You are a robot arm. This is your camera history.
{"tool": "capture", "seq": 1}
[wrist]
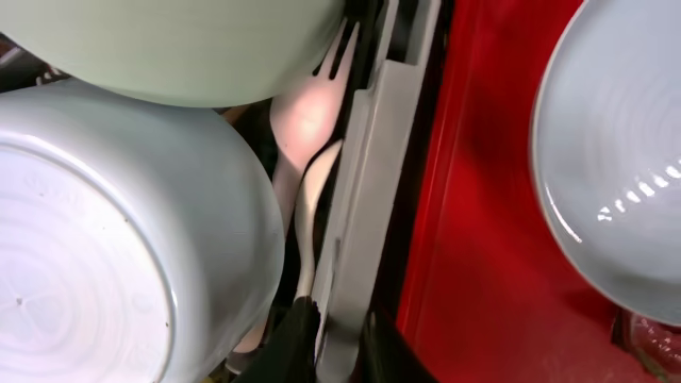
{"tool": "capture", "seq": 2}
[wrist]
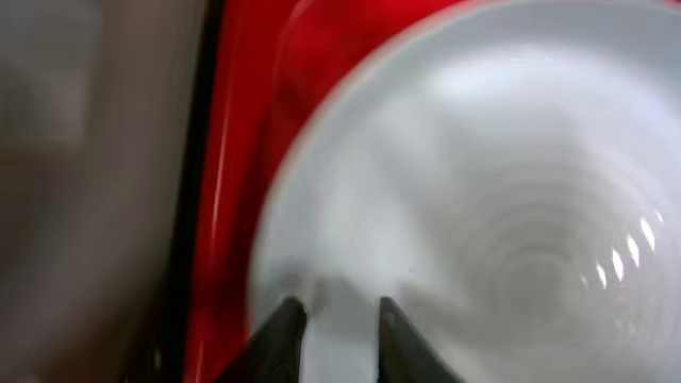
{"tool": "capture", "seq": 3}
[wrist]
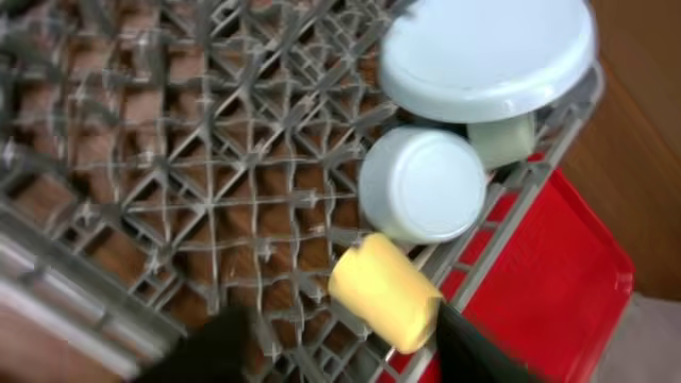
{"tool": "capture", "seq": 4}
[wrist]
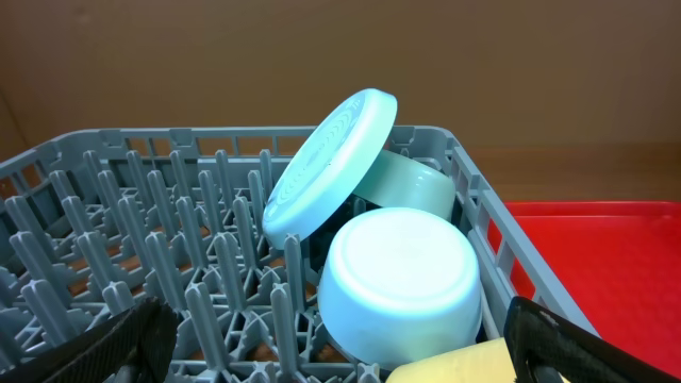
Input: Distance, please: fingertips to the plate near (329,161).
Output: ~18.2 cm
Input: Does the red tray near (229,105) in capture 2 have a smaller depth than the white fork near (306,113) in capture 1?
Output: Yes
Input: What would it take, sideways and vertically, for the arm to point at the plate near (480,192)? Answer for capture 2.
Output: Right: 4.9 cm / up: 2.0 cm
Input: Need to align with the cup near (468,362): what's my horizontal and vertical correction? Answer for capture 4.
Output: Right: 6.2 cm / down: 7.3 cm
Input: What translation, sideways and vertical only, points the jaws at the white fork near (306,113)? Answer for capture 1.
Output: Left: 1.3 cm / up: 4.0 cm
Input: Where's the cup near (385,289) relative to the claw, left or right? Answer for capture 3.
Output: Right
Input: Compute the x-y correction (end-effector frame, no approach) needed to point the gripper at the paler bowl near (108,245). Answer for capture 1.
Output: Left: 5.5 cm / up: 2.5 cm
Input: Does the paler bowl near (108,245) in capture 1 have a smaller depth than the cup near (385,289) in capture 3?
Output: Yes
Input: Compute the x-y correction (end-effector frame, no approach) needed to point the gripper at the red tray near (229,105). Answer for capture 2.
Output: Left: 3.3 cm / up: 5.0 cm
